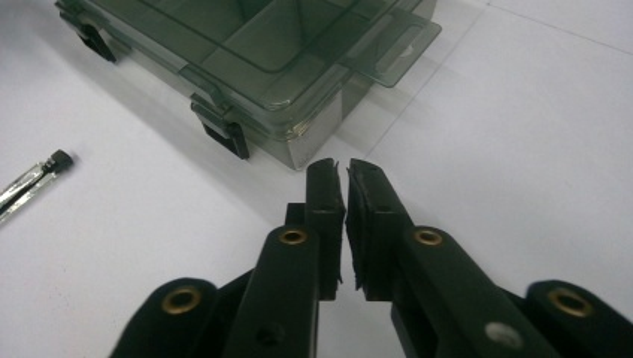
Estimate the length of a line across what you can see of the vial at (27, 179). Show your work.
Real size ≈ 1.1 cm
Edges: (22, 173), (37, 191)
Apparent size = √((37 − 22)² + (191 − 173)²) = 23 px
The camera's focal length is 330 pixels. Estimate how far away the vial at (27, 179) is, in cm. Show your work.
Distance = focal length × real size / apparent size = 330 × 1.1 / 23 = 15.8 cm
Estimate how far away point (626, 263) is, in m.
0.13
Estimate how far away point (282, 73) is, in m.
0.12
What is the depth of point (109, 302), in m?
0.14
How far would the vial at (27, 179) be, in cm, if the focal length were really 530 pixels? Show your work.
Distance = focal length × real size / apparent size = 530 × 1.1 / 23 = 25.3 cm
